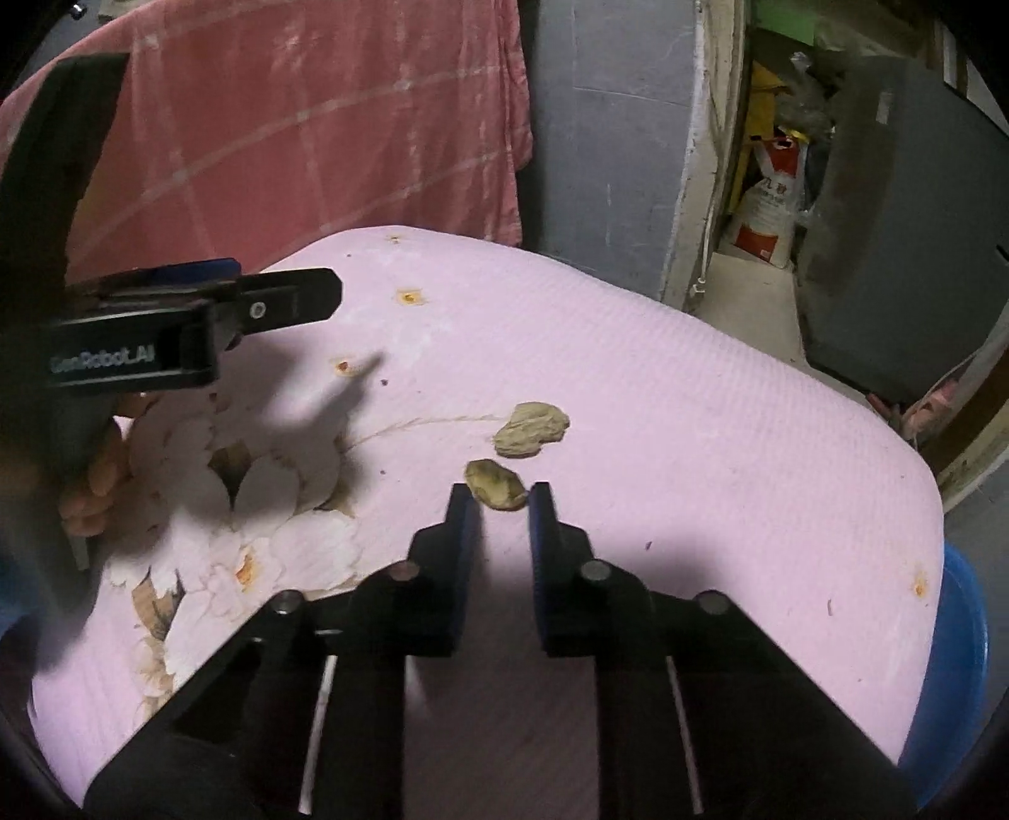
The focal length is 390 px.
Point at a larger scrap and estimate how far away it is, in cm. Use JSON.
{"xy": [530, 429], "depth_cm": 13.8}
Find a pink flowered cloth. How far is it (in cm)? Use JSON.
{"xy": [694, 442], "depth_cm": 13.1}
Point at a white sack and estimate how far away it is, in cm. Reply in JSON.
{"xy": [770, 215], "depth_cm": 96.3}
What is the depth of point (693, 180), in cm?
40.3
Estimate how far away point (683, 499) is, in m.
0.12
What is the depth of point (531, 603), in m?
0.10
